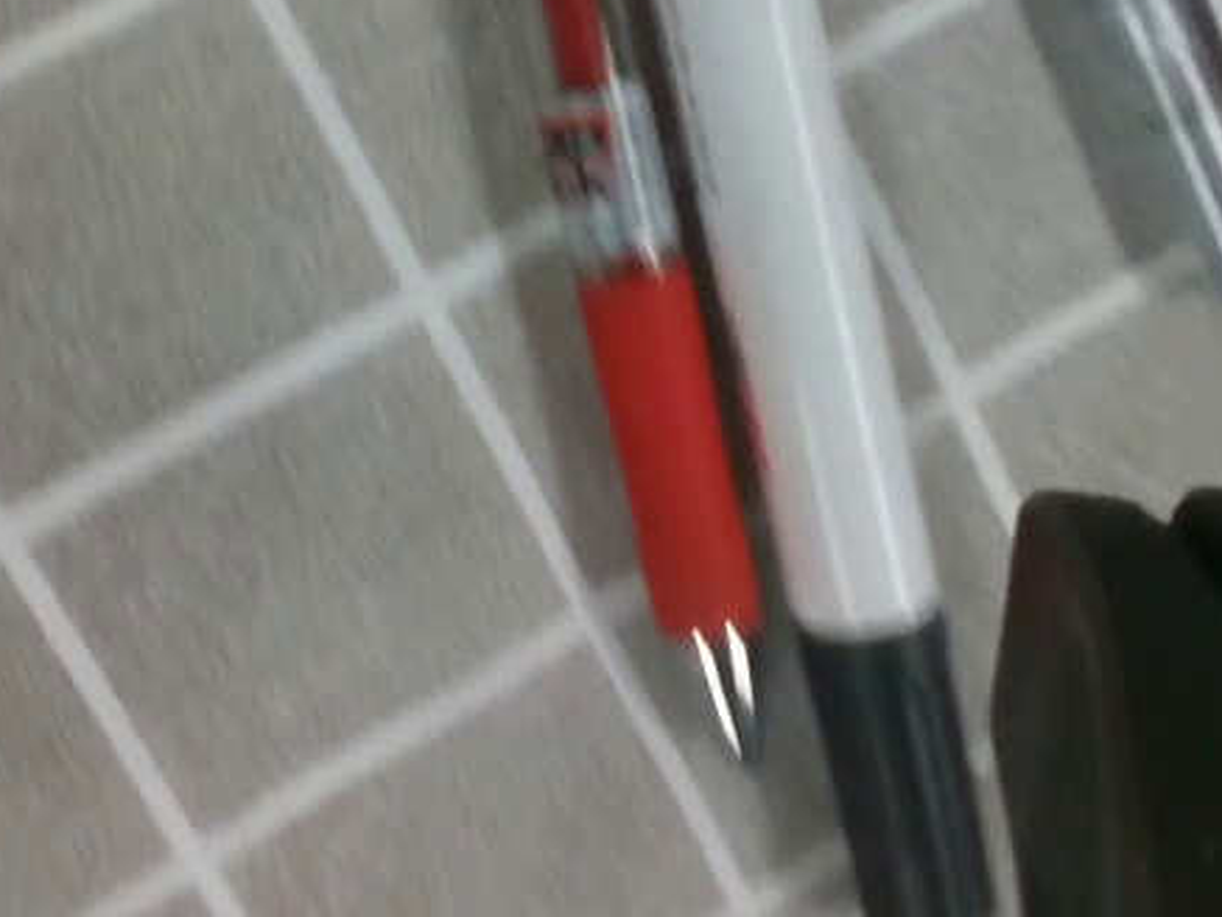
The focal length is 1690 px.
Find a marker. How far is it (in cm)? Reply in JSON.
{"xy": [745, 135], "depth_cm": 16.5}
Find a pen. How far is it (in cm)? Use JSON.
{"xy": [611, 174], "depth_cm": 16.8}
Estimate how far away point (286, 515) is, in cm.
17.2
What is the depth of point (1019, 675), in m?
0.119
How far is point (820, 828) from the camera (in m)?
0.188
